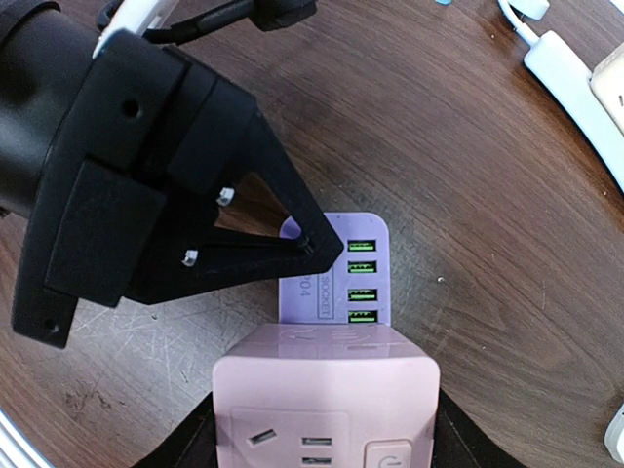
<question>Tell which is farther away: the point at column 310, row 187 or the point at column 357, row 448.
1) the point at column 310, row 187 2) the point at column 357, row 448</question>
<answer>1</answer>
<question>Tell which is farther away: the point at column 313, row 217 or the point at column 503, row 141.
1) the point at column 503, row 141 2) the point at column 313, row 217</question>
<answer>1</answer>
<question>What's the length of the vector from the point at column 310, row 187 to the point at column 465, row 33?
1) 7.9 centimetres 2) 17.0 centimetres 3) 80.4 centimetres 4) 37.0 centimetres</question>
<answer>2</answer>
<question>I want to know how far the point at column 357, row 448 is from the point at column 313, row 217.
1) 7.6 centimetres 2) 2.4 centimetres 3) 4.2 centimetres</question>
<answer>1</answer>
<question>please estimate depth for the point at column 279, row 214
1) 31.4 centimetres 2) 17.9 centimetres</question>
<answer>2</answer>
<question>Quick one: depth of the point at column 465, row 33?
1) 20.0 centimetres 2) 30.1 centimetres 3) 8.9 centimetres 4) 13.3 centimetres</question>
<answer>1</answer>
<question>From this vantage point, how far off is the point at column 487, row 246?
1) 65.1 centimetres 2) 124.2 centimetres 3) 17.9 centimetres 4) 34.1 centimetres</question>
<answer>3</answer>
